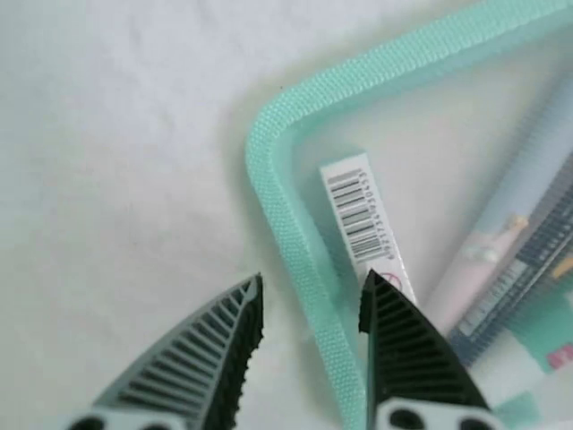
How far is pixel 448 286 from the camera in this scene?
150 millimetres

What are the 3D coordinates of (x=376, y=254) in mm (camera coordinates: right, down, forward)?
(36, 16, 149)

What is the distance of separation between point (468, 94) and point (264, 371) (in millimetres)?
127

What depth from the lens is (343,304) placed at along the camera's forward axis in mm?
152

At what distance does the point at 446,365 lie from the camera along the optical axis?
91 mm

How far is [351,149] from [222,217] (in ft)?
0.172

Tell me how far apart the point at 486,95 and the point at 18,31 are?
156 millimetres

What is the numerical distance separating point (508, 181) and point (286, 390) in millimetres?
115

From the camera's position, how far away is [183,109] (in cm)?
14.1

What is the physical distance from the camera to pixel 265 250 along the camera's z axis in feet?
0.500

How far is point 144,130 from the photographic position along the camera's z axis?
14.2 centimetres

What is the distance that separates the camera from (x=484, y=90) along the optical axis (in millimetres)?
132

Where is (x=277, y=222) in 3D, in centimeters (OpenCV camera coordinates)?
(0.0, 0.4, 14.4)

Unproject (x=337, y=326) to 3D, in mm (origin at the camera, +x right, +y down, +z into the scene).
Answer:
(22, 42, 148)

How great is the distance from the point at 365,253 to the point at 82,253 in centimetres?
10.7

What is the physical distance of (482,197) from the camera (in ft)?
0.467

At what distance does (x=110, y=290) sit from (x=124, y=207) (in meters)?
0.035

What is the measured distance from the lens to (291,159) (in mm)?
144
